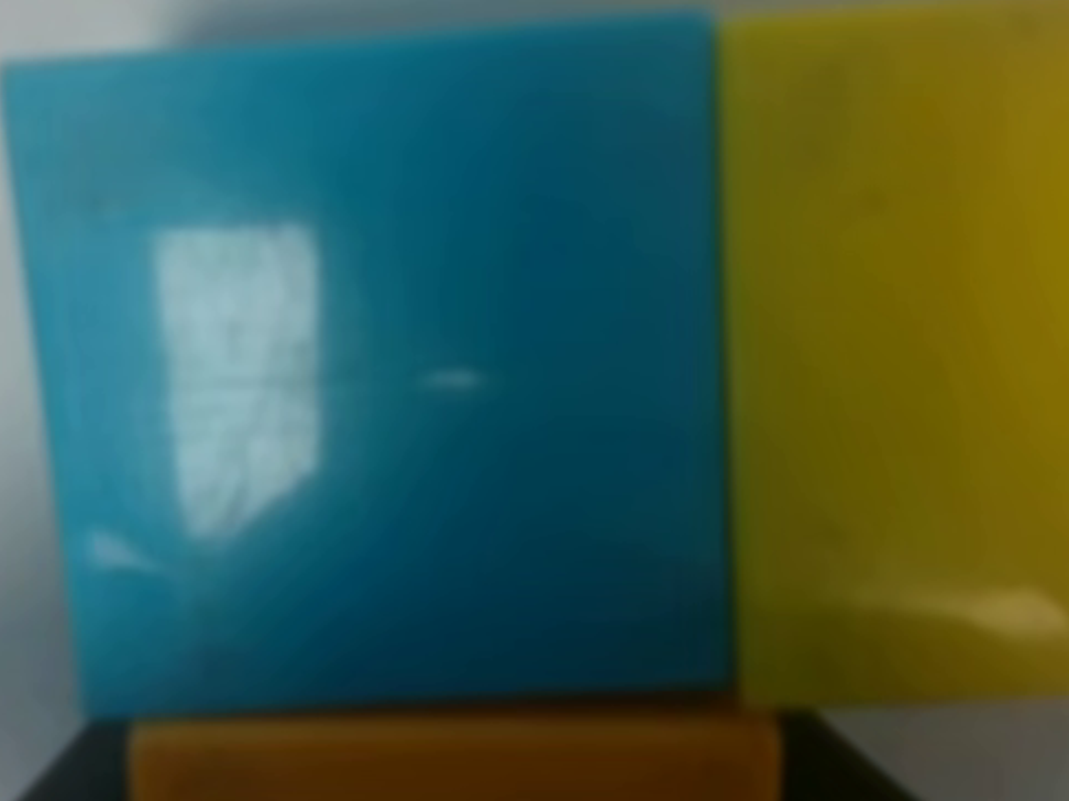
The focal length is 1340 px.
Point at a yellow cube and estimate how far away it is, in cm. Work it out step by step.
Position in the image: (905, 353)
Endpoints: (899, 7), (899, 703)
Apparent size = 703 - 7 = 696 px
Physical size ≈ 4.4 cm
Distance from the camera = focal length × physical size / apparent size = 1340 × 4.4 / 696 = 8.5 cm
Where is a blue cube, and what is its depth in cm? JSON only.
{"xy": [377, 366], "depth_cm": 8.5}
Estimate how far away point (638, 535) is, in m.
0.086
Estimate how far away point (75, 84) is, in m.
0.082
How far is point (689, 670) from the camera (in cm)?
8.8
